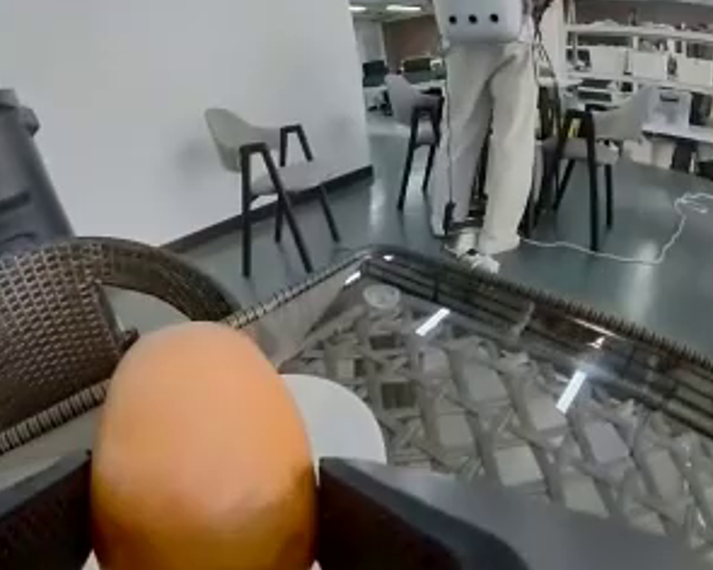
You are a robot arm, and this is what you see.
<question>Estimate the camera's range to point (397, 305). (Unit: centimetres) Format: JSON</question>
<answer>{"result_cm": 34.8}</answer>
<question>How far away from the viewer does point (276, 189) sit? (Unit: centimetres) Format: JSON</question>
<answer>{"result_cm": 140.6}</answer>
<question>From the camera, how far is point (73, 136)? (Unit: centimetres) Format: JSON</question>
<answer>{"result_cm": 121.2}</answer>
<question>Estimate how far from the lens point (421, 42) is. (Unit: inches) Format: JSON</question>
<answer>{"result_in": 302.6}</answer>
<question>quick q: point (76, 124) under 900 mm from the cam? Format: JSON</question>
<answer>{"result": false}</answer>
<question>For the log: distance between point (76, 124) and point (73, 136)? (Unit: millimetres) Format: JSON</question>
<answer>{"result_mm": 58}</answer>
